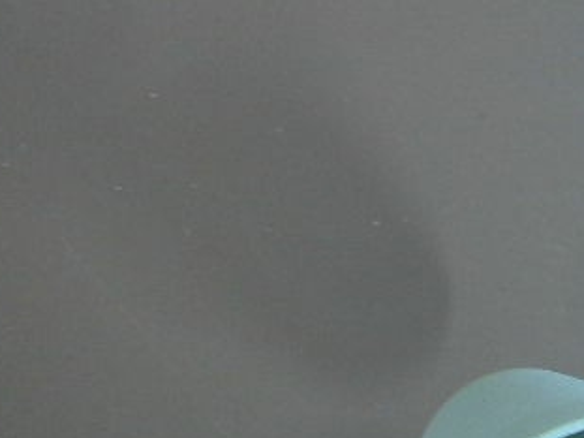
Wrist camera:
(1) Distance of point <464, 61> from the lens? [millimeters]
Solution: About 264 mm from the camera.
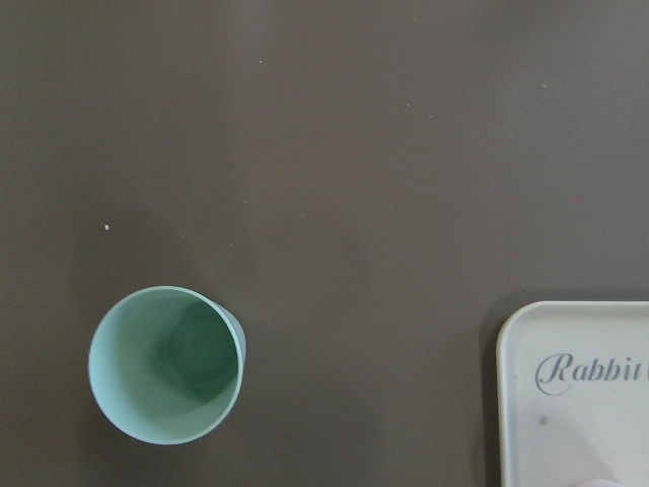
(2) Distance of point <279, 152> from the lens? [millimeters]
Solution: About 329 mm from the camera.
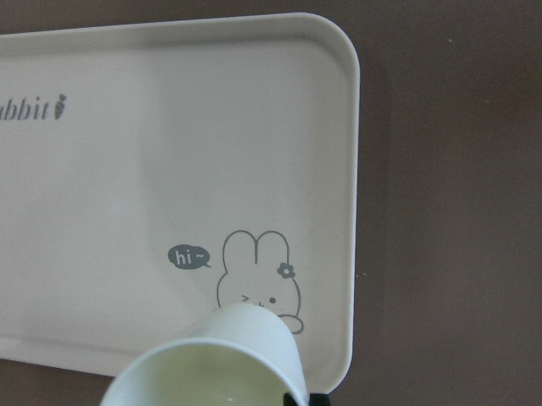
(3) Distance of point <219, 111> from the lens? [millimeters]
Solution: About 237 mm from the camera.
